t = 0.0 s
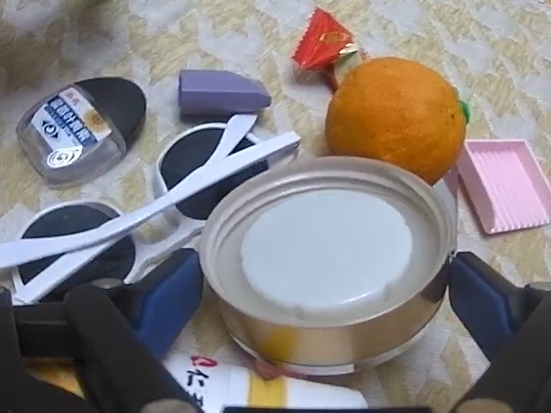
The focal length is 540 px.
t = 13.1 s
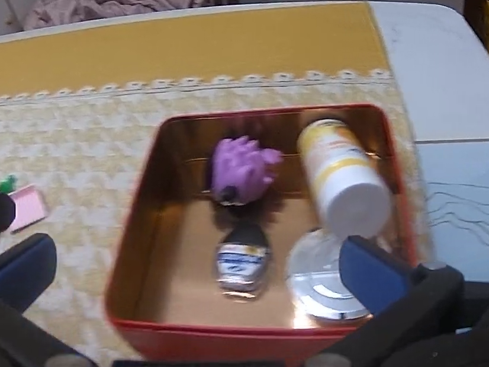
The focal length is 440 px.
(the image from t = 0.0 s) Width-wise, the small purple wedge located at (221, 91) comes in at 0.7 inches.
